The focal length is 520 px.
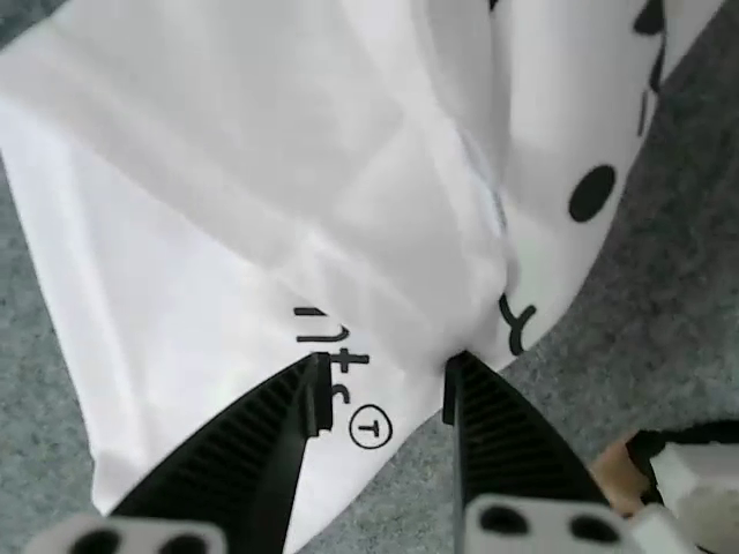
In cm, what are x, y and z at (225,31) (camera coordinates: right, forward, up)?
(-3.0, 11.9, 5.4)

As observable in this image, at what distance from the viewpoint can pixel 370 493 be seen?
0.186 m

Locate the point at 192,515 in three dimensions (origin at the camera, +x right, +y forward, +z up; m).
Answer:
(-0.024, 0.077, -0.036)

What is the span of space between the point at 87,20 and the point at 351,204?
7.2 cm

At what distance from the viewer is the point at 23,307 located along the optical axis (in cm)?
15.1

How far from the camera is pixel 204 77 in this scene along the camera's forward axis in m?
0.123

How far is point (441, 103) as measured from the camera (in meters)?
0.121

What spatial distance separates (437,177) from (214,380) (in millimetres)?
92

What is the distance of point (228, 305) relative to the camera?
0.150 m

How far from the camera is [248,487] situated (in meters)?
0.085

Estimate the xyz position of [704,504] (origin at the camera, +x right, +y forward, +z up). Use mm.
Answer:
(111, 167, -75)

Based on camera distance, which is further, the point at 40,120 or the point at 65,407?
the point at 65,407

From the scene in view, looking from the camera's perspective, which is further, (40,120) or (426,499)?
(426,499)

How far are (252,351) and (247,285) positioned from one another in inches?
0.85

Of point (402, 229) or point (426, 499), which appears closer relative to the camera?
point (402, 229)

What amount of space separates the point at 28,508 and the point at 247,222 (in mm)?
143

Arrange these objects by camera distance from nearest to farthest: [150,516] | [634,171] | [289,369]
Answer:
1. [150,516]
2. [289,369]
3. [634,171]

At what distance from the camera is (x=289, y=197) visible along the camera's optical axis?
0.442 ft

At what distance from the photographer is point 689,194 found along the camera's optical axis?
0.457 ft

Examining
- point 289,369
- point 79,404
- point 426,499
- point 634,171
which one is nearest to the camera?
point 289,369

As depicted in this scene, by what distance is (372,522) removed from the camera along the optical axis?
0.193m

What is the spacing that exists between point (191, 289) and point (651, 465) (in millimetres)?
162

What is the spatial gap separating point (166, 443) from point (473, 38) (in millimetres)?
151
